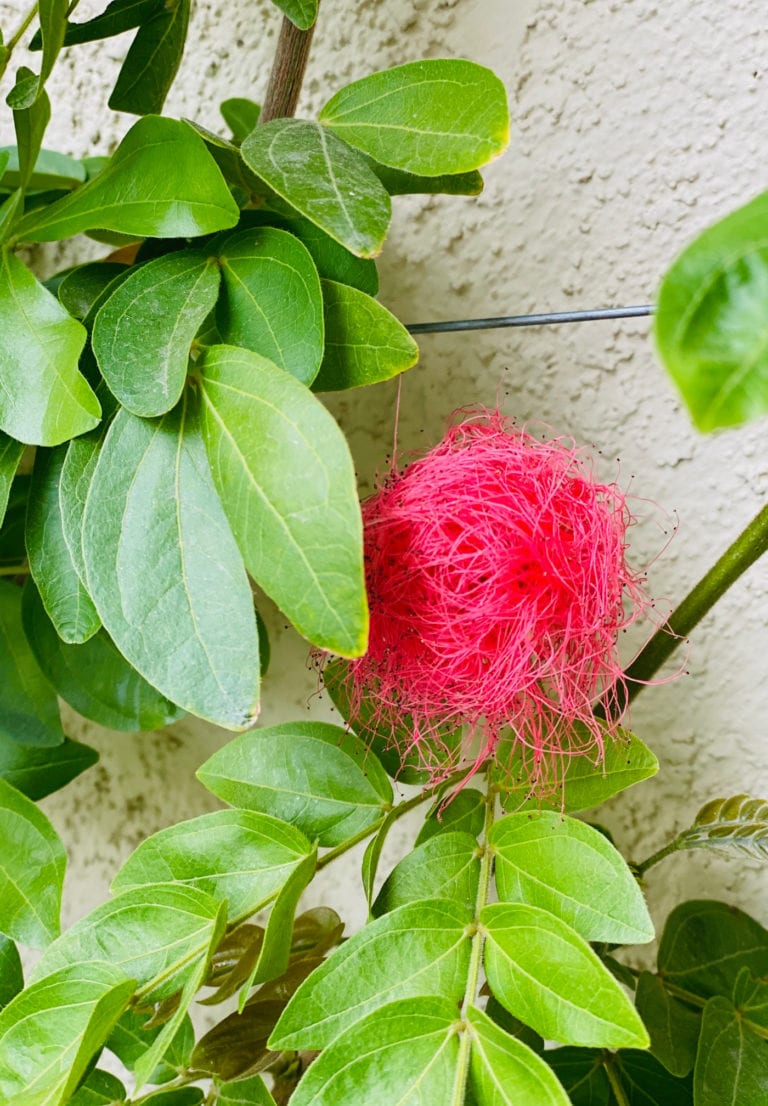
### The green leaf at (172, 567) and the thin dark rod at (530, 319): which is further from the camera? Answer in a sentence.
The thin dark rod is more distant.

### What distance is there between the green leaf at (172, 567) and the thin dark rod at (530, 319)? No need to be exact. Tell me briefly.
About 109 millimetres.

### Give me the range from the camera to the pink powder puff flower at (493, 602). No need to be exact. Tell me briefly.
315 millimetres or so.

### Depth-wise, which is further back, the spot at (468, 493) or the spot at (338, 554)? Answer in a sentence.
The spot at (468, 493) is more distant.

